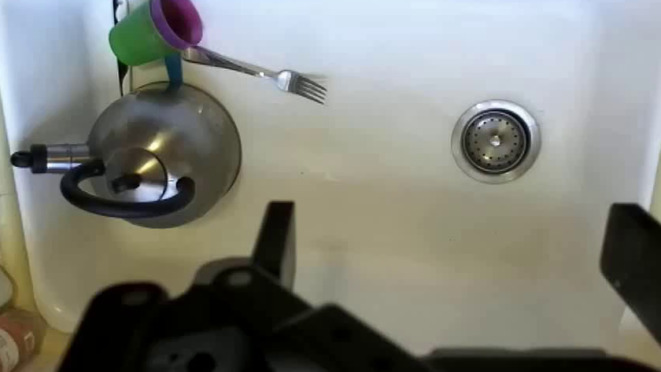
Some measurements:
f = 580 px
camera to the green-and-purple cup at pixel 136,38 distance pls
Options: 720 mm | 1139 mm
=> 720 mm
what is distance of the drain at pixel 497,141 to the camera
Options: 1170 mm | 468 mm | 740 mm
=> 740 mm
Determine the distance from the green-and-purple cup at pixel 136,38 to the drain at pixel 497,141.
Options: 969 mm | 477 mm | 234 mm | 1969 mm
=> 477 mm
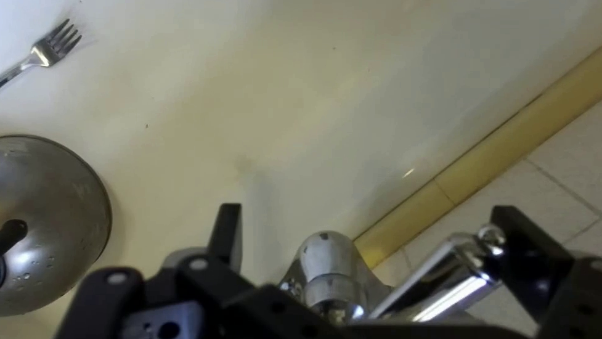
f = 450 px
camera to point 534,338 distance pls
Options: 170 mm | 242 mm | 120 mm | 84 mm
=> 84 mm
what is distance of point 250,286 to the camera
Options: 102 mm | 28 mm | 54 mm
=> 102 mm
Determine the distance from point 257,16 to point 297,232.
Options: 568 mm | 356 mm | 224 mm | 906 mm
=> 224 mm
